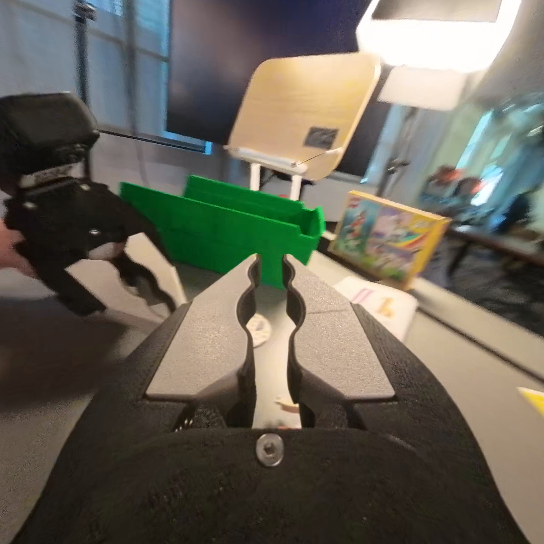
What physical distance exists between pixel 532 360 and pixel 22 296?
0.637 m

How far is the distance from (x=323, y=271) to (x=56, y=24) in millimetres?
2882

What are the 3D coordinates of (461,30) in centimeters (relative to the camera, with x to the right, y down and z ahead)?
(28.3, -35.8, 37.7)

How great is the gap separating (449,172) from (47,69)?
19.803ft

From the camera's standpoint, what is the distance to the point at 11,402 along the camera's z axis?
16.0 cm

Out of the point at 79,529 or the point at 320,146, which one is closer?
the point at 79,529

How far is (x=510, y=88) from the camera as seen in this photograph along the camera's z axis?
3.603 metres

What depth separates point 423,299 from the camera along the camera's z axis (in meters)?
0.457

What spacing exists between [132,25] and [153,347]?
122.35 inches

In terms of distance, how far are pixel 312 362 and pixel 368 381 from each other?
1.6 centimetres

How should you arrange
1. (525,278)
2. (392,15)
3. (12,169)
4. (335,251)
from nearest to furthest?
(12,169), (392,15), (335,251), (525,278)

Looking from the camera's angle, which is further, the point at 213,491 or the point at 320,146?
the point at 320,146

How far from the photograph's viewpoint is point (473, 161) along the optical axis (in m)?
4.879

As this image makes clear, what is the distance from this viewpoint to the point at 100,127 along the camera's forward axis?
2249mm

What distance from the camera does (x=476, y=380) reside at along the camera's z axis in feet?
0.924

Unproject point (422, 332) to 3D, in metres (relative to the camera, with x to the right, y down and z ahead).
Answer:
(0.217, 0.089, 0.353)

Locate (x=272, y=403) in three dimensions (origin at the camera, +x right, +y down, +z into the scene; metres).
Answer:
(0.000, 0.108, 0.199)

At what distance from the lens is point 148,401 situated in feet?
0.205

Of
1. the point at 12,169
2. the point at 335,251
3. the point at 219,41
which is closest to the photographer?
the point at 12,169

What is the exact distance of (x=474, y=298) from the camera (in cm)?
261.7

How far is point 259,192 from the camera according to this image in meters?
0.513

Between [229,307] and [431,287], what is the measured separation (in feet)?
1.858

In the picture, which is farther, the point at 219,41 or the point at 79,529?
the point at 219,41
